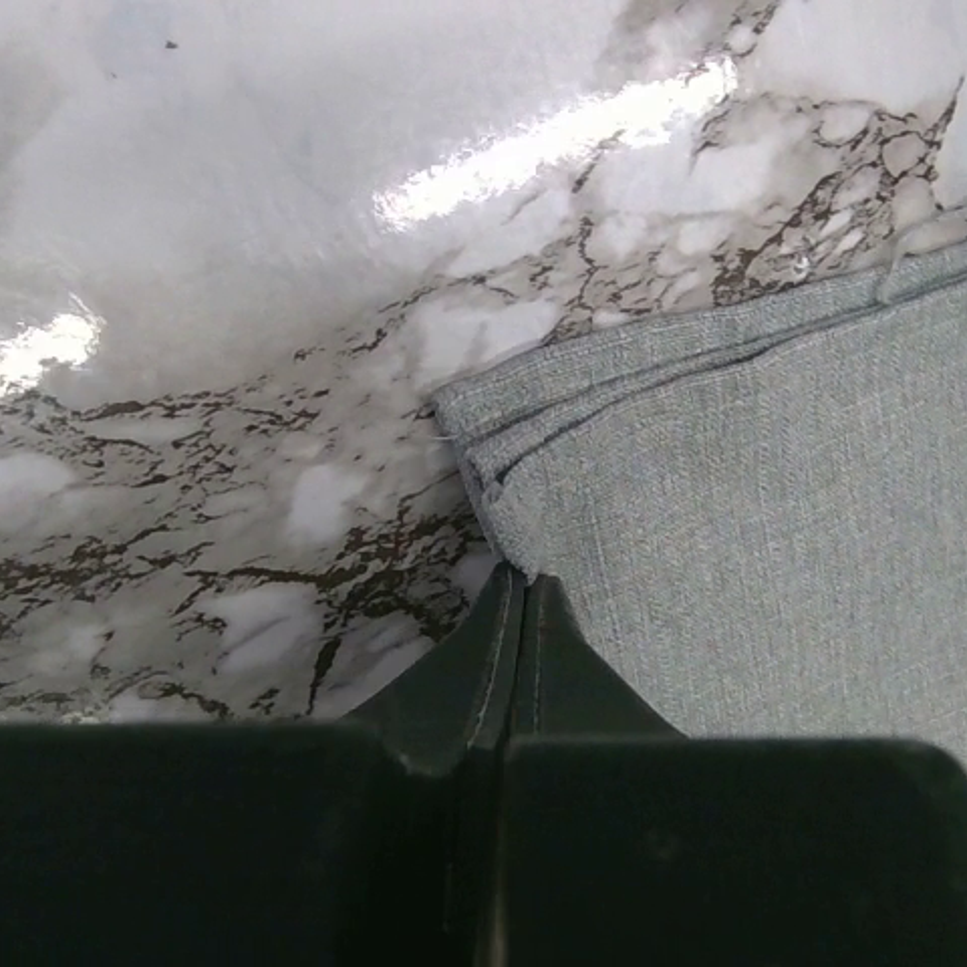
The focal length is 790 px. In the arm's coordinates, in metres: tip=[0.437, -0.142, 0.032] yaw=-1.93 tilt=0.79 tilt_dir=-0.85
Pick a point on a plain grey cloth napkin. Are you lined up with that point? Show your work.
Plain grey cloth napkin: at (822, 508)
Spot straight below the gripper: (516, 580)
Offset right in the picture ≈ 0.077 m
Offset up in the picture ≈ 0.006 m
Picture right, in the arm's axes = (cos(yaw), sin(yaw)) = (cos(-1.93), sin(-1.93)) = (-0.352, -0.936)
Picture up, in the arm's axes = (-sin(yaw), cos(yaw)) = (0.936, -0.352)
Move = offset right * picture right + offset up * picture up = 0.077 * (-0.352, -0.936) + 0.006 * (0.936, -0.352) = (-0.021, -0.074) m
Goal = tip + move = (0.437, -0.142) + (-0.021, -0.074) = (0.416, -0.216) m
Length of the move = sqrt((-0.021)^2 + (-0.074)^2) = 0.077 m
Lined up (within 0.02 m)? 0.077 >= 0.02, so no
